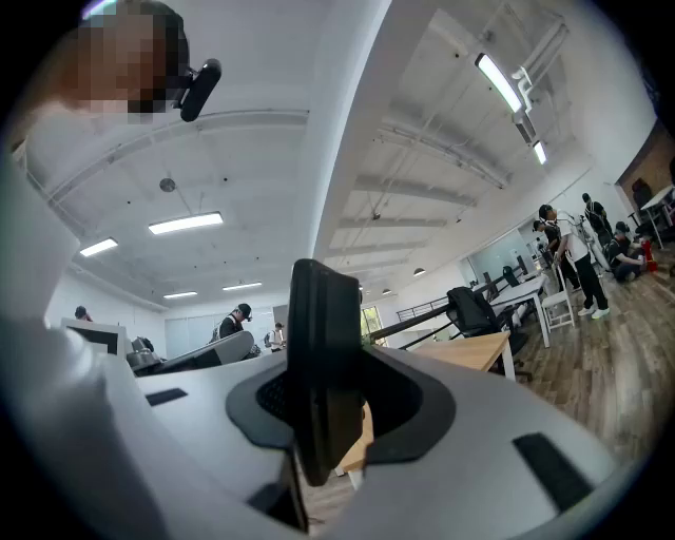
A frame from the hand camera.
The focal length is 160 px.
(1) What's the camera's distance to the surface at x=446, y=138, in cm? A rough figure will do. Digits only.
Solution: 202
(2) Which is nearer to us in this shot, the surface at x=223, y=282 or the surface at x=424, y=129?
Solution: surface at x=424, y=129
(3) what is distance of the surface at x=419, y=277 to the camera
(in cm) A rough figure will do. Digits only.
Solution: 758
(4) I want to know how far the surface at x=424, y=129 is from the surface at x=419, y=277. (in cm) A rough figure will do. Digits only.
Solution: 688
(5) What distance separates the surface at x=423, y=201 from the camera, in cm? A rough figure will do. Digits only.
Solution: 429
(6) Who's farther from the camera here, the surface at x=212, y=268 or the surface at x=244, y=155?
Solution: surface at x=212, y=268
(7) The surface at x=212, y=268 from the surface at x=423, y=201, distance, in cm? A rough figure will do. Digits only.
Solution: 708
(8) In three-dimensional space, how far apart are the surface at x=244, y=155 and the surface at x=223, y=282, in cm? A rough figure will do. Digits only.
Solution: 519
